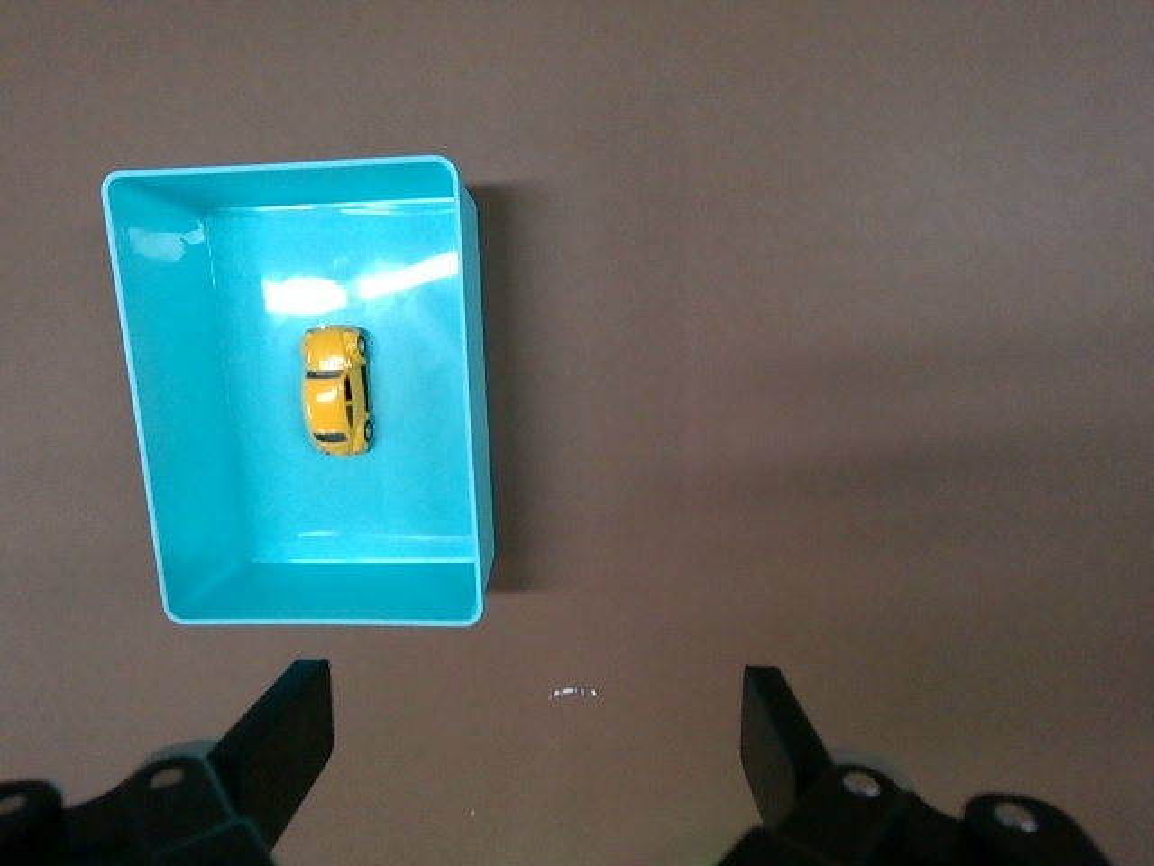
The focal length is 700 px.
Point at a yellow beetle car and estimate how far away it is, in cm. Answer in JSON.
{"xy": [334, 350], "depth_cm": 54.0}
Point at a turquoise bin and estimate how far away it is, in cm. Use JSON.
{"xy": [235, 257], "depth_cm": 56.1}
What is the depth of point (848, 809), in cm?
10.0
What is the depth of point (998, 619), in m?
0.584
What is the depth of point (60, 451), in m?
0.600
